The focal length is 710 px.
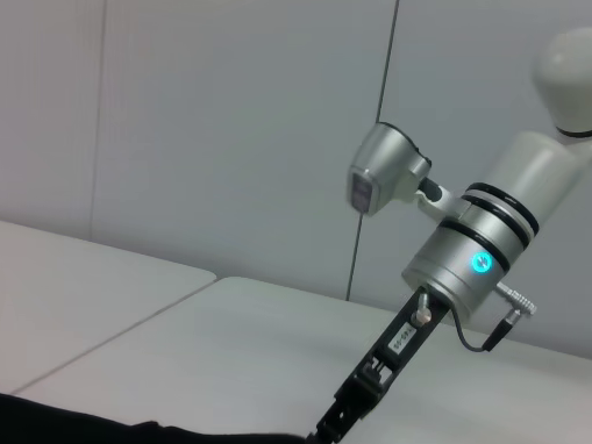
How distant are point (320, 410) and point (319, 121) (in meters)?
0.413

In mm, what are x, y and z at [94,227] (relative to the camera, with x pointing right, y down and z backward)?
(-283, 7, -991)

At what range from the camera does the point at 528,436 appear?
0.602 m

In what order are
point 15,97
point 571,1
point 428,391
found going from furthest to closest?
point 15,97, point 571,1, point 428,391

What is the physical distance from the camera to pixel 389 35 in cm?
85.5

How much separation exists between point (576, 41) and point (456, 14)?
1.190 feet

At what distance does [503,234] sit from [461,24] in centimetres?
42.3

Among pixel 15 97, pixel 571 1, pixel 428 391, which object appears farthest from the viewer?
pixel 15 97

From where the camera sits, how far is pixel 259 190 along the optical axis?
36.41 inches

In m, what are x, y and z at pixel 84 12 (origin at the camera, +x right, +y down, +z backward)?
(-0.278, -0.276, -0.939)

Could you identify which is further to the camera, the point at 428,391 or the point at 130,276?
the point at 130,276

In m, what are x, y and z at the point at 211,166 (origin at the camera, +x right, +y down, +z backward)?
(-0.112, -0.073, -0.936)

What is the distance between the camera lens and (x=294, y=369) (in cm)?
67.0

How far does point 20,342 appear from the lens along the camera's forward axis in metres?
0.636

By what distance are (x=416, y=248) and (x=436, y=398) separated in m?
0.269

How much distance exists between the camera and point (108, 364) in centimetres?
61.9

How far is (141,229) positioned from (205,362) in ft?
1.202

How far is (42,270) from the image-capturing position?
2.736ft

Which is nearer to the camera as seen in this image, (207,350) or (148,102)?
(207,350)

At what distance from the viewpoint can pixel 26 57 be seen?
3.173 feet

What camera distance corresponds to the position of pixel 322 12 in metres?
0.868

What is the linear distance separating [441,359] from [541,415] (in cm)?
12.6

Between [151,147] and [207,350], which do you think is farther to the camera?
[151,147]
